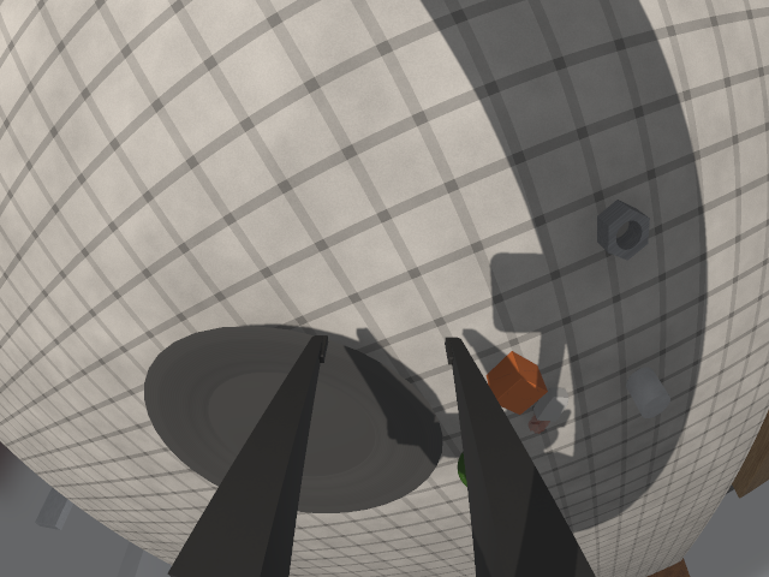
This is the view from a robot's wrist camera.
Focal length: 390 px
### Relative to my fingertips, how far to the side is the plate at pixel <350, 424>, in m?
left 0.025

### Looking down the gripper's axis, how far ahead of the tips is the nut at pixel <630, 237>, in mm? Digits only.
33

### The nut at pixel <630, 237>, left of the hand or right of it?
right

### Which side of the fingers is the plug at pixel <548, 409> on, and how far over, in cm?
right 11.0

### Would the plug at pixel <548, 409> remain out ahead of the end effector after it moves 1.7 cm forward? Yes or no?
yes

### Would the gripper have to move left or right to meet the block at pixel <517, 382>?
right

